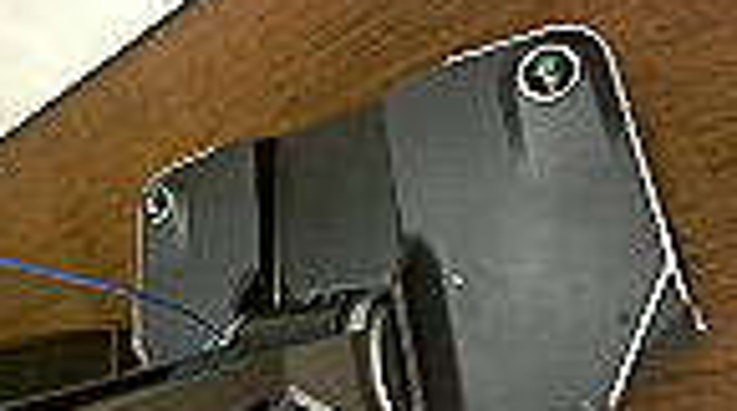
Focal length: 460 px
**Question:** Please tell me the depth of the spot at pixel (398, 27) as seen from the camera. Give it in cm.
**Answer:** 73.6

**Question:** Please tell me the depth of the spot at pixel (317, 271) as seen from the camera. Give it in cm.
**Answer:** 55.5

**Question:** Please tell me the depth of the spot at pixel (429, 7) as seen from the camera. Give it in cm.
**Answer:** 73.1

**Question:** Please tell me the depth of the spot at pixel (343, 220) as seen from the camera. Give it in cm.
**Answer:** 55.7

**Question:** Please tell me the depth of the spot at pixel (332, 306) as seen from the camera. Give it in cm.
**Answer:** 41.4

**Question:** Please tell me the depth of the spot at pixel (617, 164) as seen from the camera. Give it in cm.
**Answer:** 40.7

